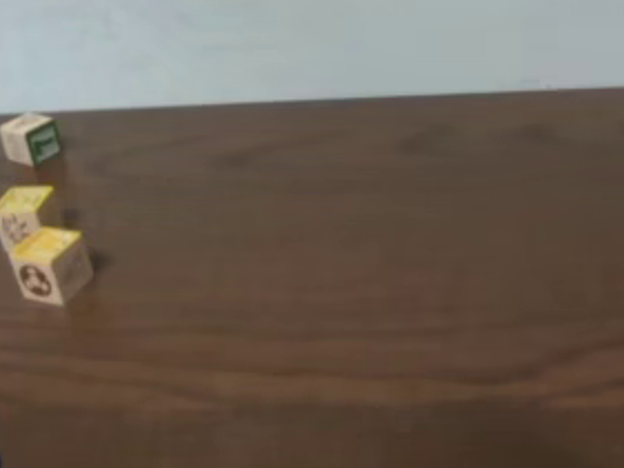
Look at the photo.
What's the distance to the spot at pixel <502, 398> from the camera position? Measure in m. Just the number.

0.324

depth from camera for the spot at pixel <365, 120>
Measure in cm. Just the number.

57.7

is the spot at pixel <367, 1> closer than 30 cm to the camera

No

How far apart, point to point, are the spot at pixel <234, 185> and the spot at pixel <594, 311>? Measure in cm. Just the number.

25.5

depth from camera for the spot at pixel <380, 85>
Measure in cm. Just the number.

59.4

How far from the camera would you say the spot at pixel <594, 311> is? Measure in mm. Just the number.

364

